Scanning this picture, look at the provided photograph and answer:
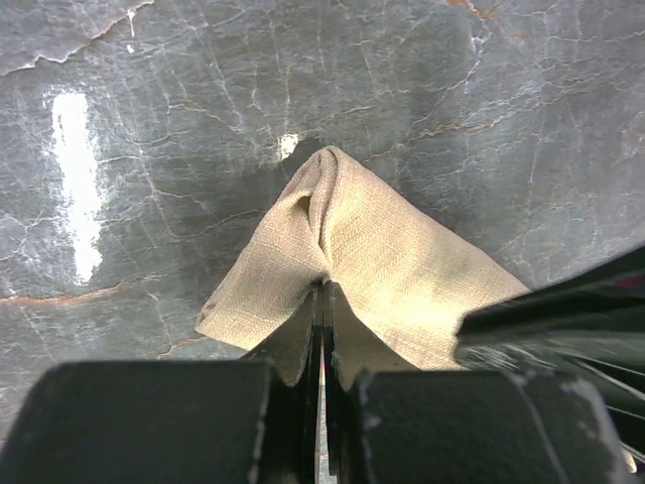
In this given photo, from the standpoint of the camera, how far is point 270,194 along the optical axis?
152mm

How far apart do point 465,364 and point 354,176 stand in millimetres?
81

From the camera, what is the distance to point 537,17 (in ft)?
0.547

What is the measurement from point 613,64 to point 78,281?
254mm

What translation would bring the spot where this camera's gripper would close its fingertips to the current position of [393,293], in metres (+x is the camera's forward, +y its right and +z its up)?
(0.015, 0.029, -0.002)

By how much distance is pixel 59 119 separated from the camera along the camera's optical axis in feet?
0.394

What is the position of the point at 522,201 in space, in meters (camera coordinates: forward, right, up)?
(0.200, 0.099, 0.022)

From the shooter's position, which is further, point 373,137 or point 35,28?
point 373,137

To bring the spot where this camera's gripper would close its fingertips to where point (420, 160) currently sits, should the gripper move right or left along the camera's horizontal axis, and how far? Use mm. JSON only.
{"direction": "right", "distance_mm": 42}

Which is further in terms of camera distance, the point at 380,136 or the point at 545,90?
the point at 545,90

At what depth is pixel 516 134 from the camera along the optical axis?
184 mm

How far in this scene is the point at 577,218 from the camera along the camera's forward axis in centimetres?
21.9

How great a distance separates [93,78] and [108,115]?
11 mm

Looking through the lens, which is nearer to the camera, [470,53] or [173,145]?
[173,145]

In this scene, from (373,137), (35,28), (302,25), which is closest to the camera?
(35,28)

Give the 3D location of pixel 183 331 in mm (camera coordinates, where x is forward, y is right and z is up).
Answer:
(158, -58, -35)

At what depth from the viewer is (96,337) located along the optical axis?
147 millimetres

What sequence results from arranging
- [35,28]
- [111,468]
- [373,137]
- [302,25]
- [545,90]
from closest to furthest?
[111,468] → [35,28] → [302,25] → [373,137] → [545,90]

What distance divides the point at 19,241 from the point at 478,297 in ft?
0.578

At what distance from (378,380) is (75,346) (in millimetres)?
151

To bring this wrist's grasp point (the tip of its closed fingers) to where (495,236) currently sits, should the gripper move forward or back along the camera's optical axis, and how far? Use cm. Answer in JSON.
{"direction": "forward", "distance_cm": 5.2}

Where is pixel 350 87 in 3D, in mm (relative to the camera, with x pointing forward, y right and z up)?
(149, 8, 59)

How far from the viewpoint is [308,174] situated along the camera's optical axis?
149mm

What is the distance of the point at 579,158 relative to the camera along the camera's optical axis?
0.669ft

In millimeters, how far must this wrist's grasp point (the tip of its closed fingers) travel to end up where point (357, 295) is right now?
17

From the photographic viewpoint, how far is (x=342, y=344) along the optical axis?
0.090m

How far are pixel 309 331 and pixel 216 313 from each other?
58 mm
